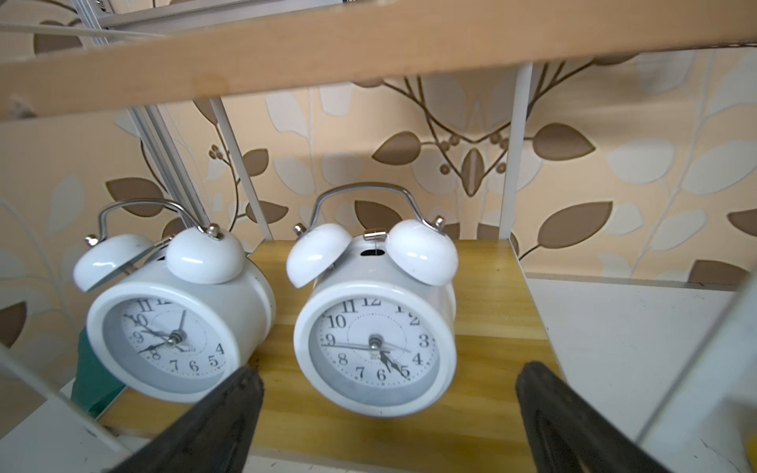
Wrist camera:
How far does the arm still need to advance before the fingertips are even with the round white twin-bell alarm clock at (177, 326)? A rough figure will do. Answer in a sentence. To be level with the round white twin-bell alarm clock at (177, 326), the gripper must still advance 0.05 m.
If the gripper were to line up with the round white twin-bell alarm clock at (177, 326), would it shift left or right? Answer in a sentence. With the gripper as reference, the round white twin-bell alarm clock at (177, 326) sits to the left.
